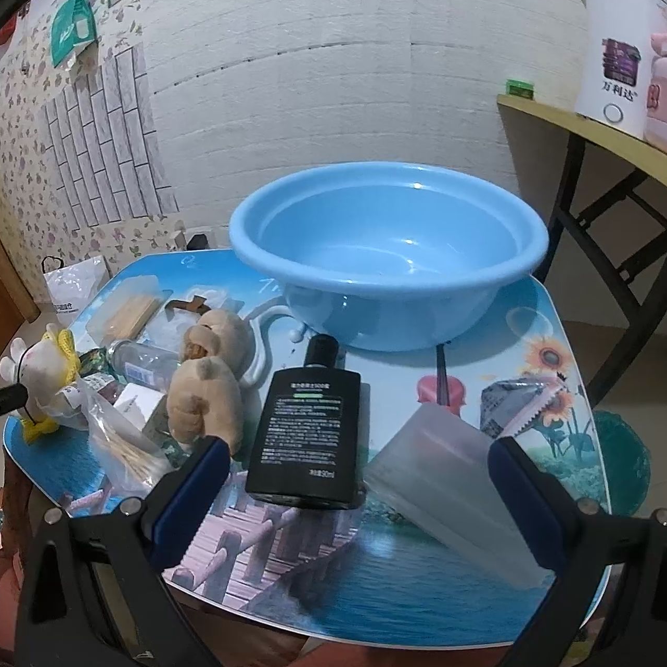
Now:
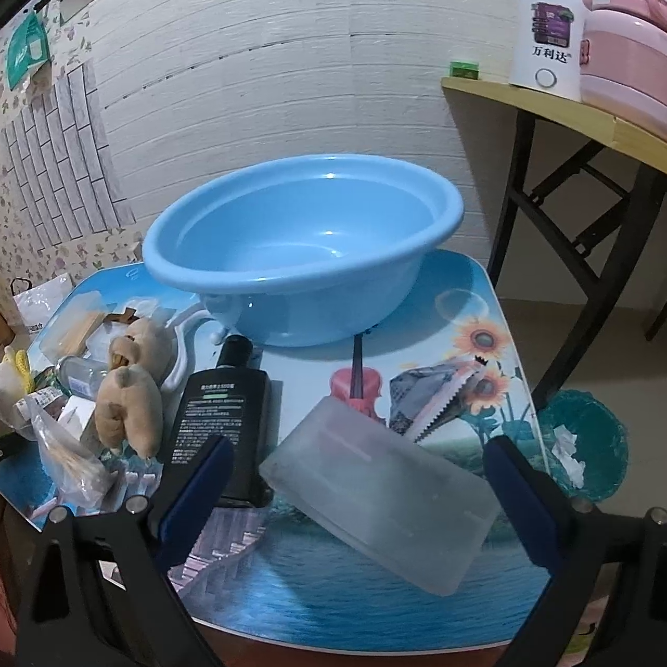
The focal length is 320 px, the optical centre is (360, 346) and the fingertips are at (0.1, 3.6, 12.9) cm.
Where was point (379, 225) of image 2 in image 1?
[464, 245]
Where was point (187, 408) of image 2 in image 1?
[275, 405]
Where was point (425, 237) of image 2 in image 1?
[514, 267]
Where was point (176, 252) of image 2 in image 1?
[261, 240]
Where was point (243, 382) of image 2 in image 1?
[338, 383]
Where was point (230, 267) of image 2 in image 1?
[317, 263]
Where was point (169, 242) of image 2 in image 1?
[254, 229]
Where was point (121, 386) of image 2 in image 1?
[203, 379]
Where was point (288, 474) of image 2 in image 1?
[395, 477]
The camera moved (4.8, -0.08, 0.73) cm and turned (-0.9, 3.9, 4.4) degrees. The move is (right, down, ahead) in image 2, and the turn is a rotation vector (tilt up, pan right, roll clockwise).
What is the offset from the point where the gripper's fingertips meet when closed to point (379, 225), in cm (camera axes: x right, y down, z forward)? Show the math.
In image 1: (464, 245)
Lens distortion: too large to triangulate
Estimated depth ≈ 31.6 cm
Right of the camera ≈ 1.9 cm
Down from the camera ≈ -12.6 cm
From the fingertips = (right, down, depth) − fingertips = (1.9, -12.6, 31.6) − (0.1, 3.6, 12.9) = (1.8, -16.2, 18.7) cm
If I closed now, would that point be between the fingertips? no
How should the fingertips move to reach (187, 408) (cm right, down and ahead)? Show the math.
In image 1: (275, 405)
Lens distortion: too large to triangulate
Estimated depth ≈ 17.9 cm
Right of the camera ≈ -11.0 cm
Down from the camera ≈ 3.9 cm
From the fingertips = (right, down, depth) − fingertips = (-11.0, 3.9, 17.9) − (0.1, 3.6, 12.9) = (-11.1, 0.3, 5.0) cm
If I closed now, would that point be between the fingertips? no
